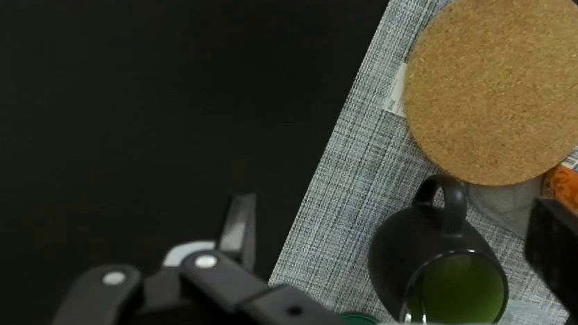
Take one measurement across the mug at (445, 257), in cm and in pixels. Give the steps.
Physical span: about 9.8 cm
Edges: (375, 291), (484, 239)
Apparent span = sqrt((484 - 375)^2 + (291 - 239)^2) = 121 px
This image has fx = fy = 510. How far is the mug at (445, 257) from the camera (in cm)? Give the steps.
Distance from the camera = focal length * physical span / apparent span = 510 * 9.8 / 121 = 41.3 cm
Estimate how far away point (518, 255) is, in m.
0.515
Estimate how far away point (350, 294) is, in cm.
50.5
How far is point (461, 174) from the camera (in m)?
0.466
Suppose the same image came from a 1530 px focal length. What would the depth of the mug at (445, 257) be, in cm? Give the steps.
Distance from the camera = focal length * physical span / apparent span = 1530 * 9.8 / 121 = 123.9 cm
